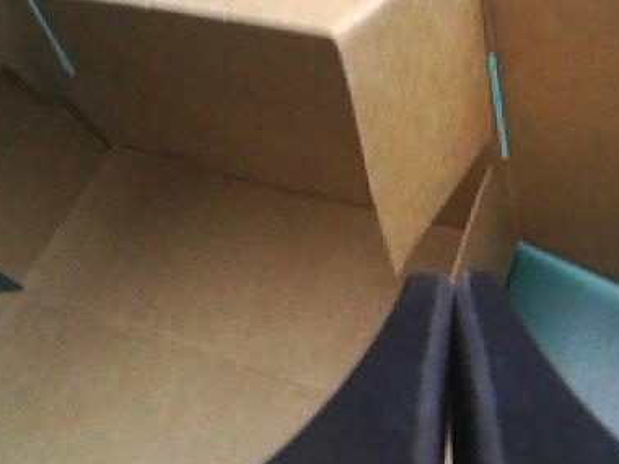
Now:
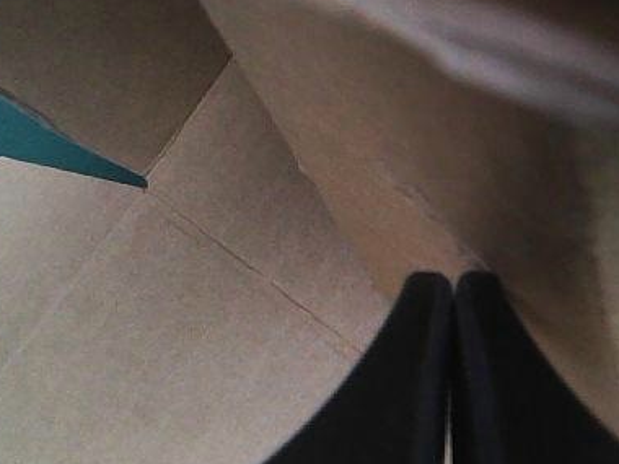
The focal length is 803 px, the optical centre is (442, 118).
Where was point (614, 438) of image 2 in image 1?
on the gripper
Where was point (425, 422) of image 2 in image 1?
on the gripper
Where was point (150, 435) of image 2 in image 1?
[39, 434]
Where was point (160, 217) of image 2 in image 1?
[35, 306]
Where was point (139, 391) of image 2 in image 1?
[28, 412]
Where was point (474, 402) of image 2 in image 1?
on the gripper
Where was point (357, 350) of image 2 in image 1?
[178, 348]
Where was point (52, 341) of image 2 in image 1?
out of view
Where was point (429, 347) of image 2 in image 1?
on the gripper
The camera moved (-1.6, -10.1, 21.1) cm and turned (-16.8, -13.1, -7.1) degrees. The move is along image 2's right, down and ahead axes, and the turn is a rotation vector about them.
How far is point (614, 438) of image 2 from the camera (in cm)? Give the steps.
Same point in image 1: it moves with the camera, so can't triangulate
Depth ~ 7.7 cm
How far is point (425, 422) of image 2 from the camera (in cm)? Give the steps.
Same point in image 1: it moves with the camera, so can't triangulate
Depth ~ 7.9 cm
